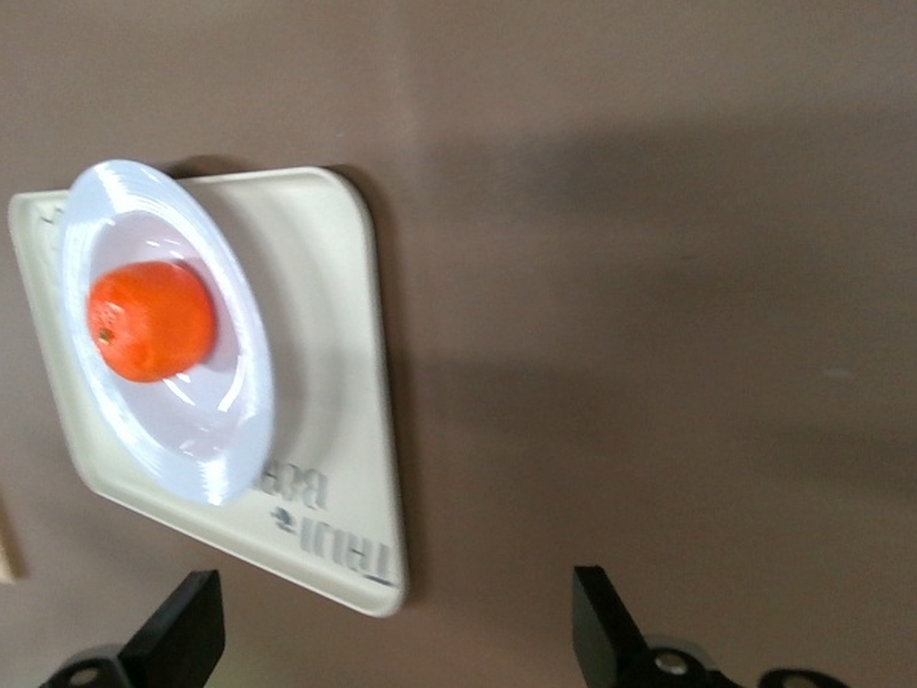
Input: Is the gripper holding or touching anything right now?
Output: No, nothing.
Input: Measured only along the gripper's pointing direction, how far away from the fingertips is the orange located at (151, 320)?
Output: The approach depth from the fingertips to the orange located at (151, 320) is about 7.5in.
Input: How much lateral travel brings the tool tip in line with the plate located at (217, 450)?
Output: The lateral move that lines the hand up with the plate located at (217, 450) is 5.3in to the left.
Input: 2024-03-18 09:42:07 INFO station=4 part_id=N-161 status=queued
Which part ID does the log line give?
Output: N-161
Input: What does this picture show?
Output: An orange citrus fruit sits in a shallow white dish on a cream tray, with two black gripper fingers at the bottom edge of the view.
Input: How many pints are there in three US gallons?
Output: There are 24 US pints in three US gallons.
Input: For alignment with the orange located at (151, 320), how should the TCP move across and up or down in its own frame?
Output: To aim the arm at the orange located at (151, 320), jog it 6.1in to the left and 2.4in up.
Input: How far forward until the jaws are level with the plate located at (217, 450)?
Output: The gripper's remaining advance to be level with the plate located at (217, 450) is 9.2in.
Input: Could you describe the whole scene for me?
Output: A cream tray with rounded corners and dark printed lettering lies on a plain brown surface, and a shiny white dish holding an orange fruit rests on it. Soft shadows fall across the empty surface to the right. Two black gripper fingers reach in from the bottom, and a bit of something light tan shows at the left edge.
